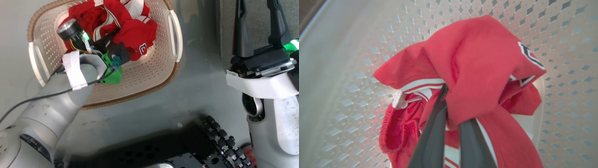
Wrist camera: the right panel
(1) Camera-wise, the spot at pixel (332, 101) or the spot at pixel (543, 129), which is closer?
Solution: The spot at pixel (332, 101).
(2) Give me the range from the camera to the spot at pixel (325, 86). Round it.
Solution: 3 inches.
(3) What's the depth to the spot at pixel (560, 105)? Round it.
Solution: 6 inches.
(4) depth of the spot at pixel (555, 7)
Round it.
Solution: 4 inches.
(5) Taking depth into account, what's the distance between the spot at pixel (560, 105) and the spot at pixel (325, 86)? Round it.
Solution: 9 inches.
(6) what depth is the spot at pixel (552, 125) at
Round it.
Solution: 6 inches.
